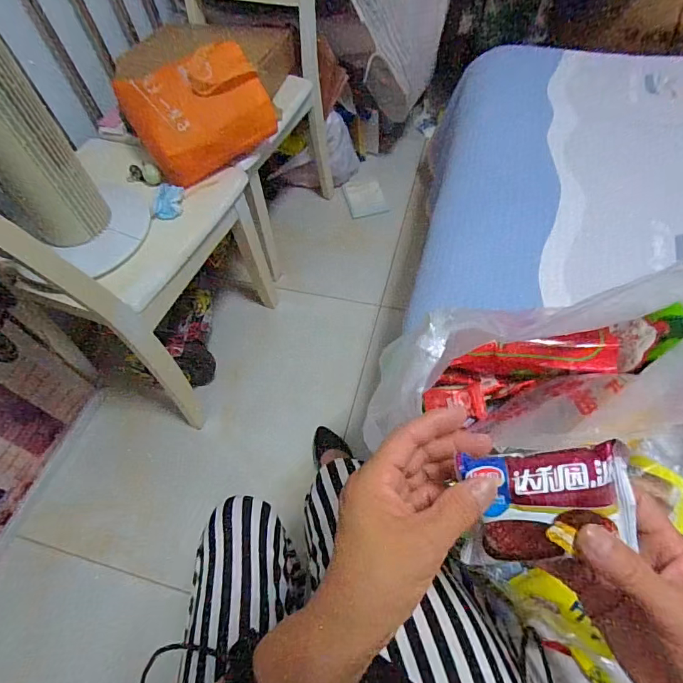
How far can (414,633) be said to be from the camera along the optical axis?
38.5 centimetres

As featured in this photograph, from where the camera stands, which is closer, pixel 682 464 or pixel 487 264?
pixel 682 464

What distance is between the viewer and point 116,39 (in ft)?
3.53

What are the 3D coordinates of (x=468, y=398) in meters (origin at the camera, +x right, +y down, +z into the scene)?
(0.159, 0.072, 0.543)

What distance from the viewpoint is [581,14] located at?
1125 millimetres

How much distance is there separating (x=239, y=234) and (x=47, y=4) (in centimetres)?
62.3

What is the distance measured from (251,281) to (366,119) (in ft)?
2.32

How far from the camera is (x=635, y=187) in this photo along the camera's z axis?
78.5 centimetres

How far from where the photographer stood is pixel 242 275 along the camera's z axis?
1167 mm

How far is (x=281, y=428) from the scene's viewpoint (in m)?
1.21

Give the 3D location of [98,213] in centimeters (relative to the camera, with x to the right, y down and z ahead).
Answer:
(-43.9, -23.1, 78.4)

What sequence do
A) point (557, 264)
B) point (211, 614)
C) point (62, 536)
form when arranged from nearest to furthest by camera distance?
1. point (211, 614)
2. point (557, 264)
3. point (62, 536)

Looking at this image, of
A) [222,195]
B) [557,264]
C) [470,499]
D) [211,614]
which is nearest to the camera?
[470,499]

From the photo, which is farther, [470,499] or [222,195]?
[222,195]

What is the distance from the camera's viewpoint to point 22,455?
0.98 meters

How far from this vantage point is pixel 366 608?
0.22 meters

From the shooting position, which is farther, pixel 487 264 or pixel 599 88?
pixel 599 88

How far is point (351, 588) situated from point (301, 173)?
1.29m

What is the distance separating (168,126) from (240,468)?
0.79m

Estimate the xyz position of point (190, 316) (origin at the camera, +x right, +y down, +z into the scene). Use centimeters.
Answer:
(-35.3, -5.8, 100.9)

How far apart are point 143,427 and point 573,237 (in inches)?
38.60

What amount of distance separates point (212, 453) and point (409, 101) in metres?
1.13

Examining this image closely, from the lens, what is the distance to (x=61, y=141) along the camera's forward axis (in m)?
0.69
